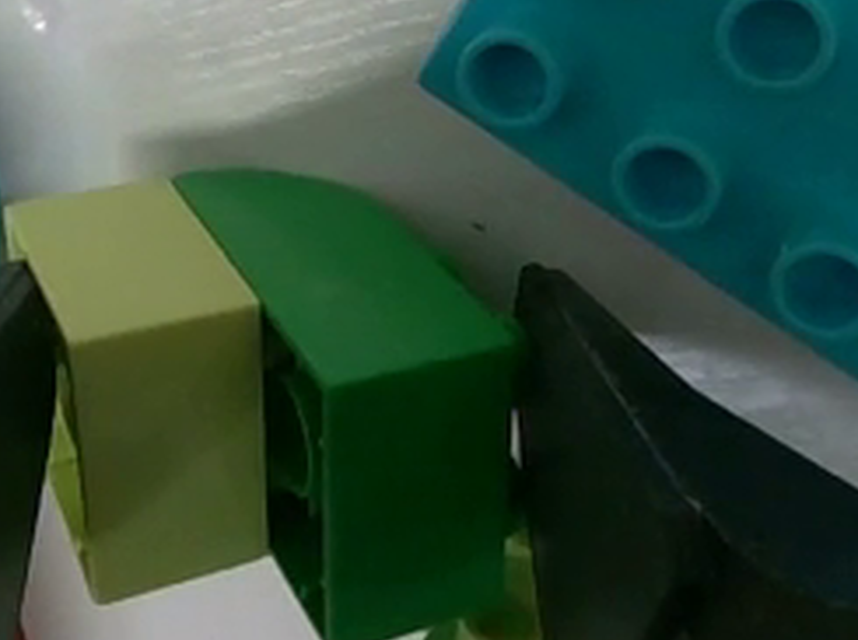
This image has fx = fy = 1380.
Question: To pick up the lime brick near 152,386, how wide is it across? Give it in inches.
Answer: 0.8 in.

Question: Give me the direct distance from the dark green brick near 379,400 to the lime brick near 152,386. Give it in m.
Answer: 0.023 m.

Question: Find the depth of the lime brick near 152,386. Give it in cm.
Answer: 13.1 cm.

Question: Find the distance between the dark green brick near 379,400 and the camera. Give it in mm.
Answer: 123 mm.

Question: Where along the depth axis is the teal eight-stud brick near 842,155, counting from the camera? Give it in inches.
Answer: 4.4 in.

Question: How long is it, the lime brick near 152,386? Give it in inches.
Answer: 1.7 in.

